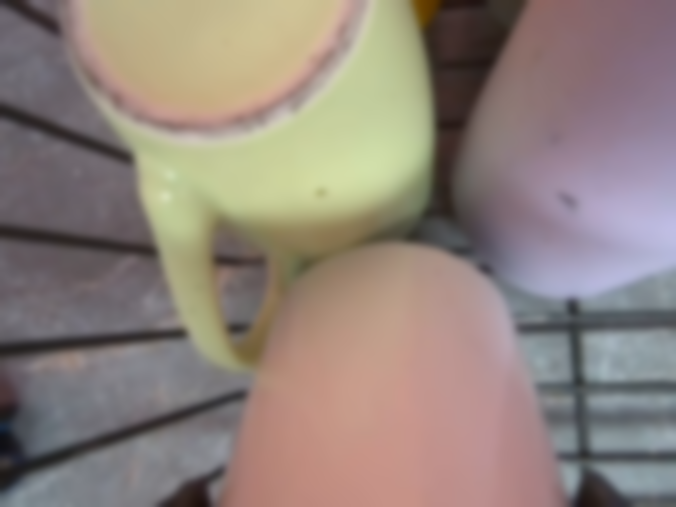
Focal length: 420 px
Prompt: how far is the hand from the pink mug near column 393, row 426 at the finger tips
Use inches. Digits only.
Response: 1.3

